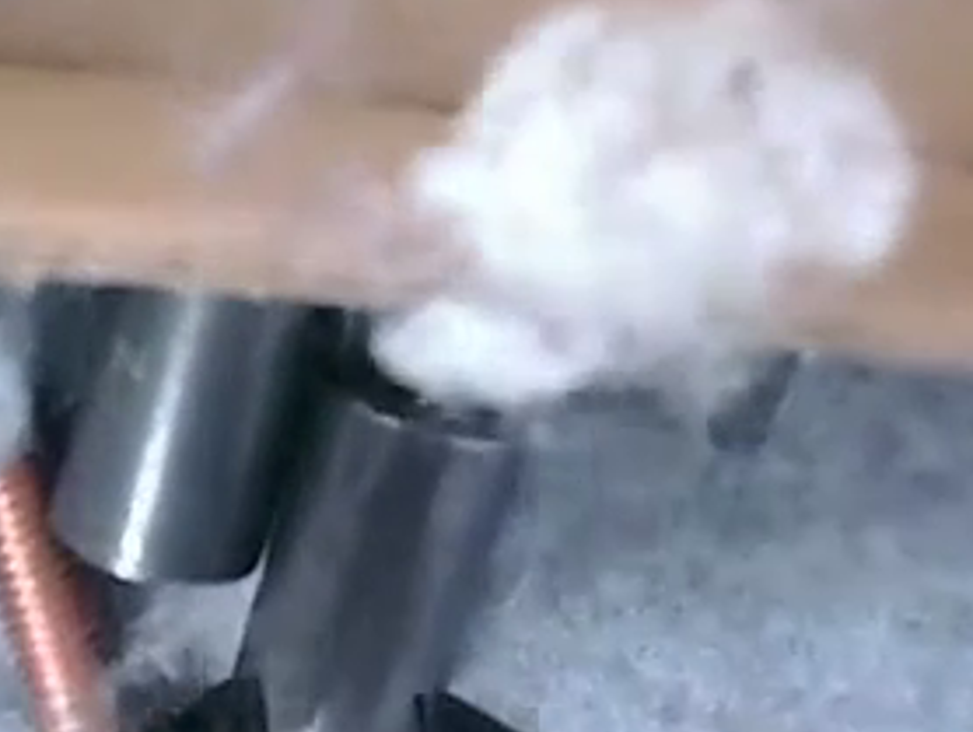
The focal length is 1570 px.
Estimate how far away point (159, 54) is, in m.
0.129
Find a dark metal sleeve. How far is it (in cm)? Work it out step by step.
Position in the image: (383, 551)
Opposite edges: (271, 559), (471, 624)
Size in pixels = sqrt((471 - 271)^2 + (624 - 559)^2) = 210 px
Physical size: about 1.9 cm
Distance = focal length * physical size / size in pixels = 1570 * 1.9 / 210 = 14.2 cm
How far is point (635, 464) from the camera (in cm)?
13.7
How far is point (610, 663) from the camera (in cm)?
14.3
